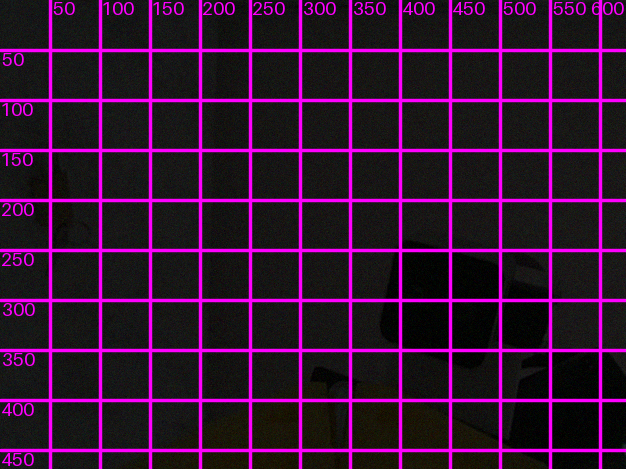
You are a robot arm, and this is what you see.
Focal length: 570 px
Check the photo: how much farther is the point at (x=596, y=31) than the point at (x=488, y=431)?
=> Around 22.7 inches
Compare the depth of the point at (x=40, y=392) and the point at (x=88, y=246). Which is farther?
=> The point at (x=88, y=246)
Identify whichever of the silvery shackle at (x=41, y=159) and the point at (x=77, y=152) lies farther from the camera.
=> The point at (x=77, y=152)
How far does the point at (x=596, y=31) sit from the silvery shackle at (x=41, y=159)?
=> Around 30.4 inches
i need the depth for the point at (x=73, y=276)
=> Around 13.4 inches
